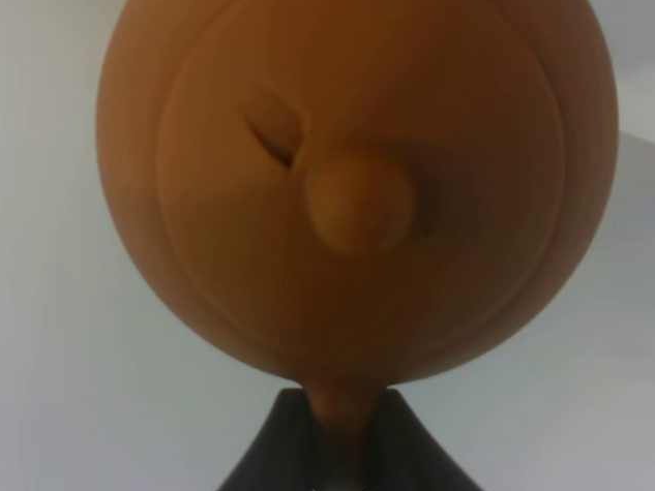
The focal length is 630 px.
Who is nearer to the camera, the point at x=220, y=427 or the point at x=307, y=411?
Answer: point at x=307, y=411
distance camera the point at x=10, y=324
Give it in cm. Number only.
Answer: 25.7
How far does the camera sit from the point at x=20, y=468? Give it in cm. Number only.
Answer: 28.8
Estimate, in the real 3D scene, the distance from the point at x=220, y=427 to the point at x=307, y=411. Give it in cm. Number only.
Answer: 18.5
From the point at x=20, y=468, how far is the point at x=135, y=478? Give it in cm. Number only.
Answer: 5.2
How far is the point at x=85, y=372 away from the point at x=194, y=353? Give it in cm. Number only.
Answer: 4.6
